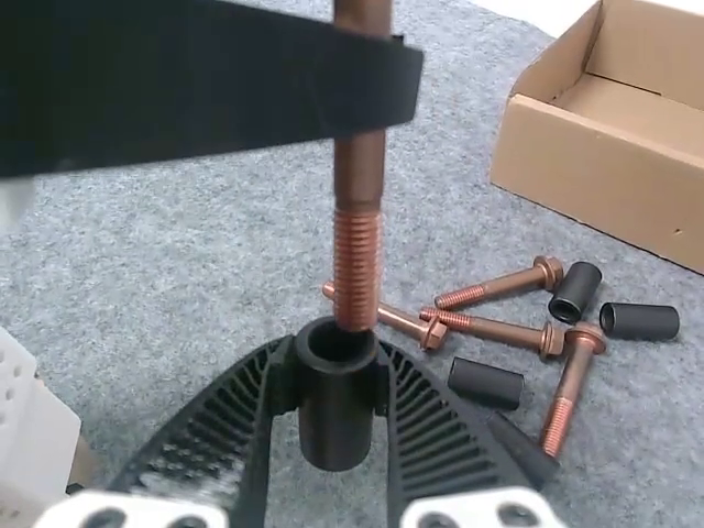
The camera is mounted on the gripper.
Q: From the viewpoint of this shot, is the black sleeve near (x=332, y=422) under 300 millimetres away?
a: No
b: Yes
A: b
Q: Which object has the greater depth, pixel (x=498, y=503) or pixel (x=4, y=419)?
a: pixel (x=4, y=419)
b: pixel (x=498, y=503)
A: a
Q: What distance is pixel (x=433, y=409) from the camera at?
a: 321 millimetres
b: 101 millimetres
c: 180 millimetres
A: b
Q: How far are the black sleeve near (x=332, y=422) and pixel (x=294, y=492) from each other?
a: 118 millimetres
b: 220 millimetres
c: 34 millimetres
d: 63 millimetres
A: a
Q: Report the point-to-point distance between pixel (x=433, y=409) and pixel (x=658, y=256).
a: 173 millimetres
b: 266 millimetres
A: b
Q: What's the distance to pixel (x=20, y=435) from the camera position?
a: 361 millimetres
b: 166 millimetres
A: b
